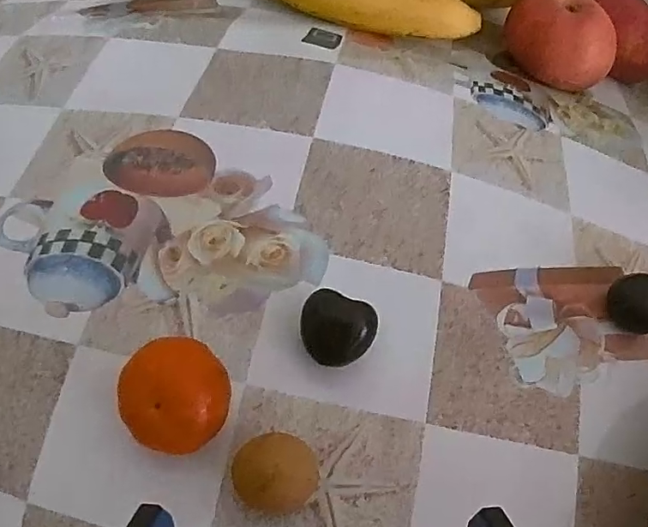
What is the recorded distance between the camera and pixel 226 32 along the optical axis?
11.47 inches

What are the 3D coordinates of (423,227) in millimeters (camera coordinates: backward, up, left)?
(-228, 16, -43)

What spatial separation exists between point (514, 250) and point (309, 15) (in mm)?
202

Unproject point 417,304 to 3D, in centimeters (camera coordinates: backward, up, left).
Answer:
(-20.8, -1.6, -3.7)

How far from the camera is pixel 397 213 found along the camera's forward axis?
0.755 ft

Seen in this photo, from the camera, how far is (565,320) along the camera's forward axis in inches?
8.41

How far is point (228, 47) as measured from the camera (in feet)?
0.93

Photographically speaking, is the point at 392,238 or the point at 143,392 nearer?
the point at 143,392

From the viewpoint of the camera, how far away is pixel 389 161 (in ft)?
0.81

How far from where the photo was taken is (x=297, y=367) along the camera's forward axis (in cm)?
18.8

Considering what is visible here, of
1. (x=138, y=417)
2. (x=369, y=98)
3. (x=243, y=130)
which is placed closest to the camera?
(x=138, y=417)

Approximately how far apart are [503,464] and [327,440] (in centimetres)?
6.7

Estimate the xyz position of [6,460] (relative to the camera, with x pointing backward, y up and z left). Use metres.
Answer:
(-0.154, -0.065, 0.114)

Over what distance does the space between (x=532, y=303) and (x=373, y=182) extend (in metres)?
0.09

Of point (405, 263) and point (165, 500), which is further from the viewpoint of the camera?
point (405, 263)

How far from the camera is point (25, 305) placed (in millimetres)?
188

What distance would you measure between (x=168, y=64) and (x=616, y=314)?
10.22 inches

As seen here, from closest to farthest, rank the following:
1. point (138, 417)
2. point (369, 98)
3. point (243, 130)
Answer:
point (138, 417)
point (243, 130)
point (369, 98)

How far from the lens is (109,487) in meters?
0.15

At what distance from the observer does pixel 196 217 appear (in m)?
0.22

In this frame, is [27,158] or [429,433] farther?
[27,158]

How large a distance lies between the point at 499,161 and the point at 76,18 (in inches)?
10.83

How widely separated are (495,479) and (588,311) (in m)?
0.09
